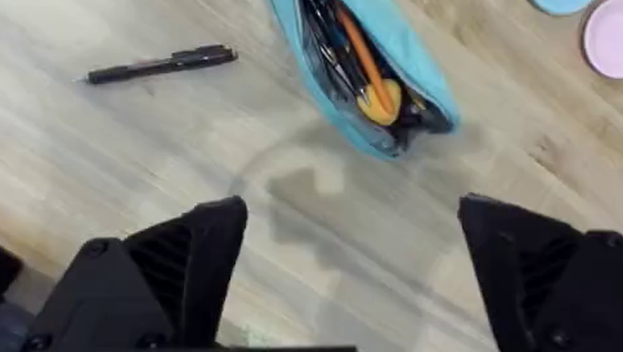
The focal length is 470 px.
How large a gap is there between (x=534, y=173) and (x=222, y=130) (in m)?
0.315

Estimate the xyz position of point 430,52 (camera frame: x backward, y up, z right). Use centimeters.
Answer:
(-44.6, 11.9, 11.5)

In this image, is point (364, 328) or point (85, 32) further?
point (364, 328)

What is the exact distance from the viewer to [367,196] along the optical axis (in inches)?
18.30

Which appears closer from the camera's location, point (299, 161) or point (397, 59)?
point (397, 59)

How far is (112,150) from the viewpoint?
452 millimetres

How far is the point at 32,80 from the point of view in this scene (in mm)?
441

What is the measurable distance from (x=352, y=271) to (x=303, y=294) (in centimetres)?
5.4

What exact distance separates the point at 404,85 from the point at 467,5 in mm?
104

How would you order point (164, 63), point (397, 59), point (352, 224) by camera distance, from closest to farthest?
point (397, 59) → point (164, 63) → point (352, 224)

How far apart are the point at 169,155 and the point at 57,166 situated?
0.101 metres

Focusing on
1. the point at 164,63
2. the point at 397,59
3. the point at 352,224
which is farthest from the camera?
the point at 352,224

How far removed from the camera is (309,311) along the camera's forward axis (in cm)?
48.0

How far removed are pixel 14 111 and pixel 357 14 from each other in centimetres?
32.0

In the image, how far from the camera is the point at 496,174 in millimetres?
465

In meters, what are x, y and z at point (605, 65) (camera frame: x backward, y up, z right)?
(-0.445, 0.110, 0.292)

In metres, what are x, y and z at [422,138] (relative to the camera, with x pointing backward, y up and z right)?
(-0.458, 0.037, 0.110)

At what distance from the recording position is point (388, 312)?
0.482 metres

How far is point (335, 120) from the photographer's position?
1.211 feet

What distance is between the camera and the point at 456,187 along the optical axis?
0.466m

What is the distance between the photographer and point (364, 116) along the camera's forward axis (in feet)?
1.366

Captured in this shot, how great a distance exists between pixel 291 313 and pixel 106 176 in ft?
0.727
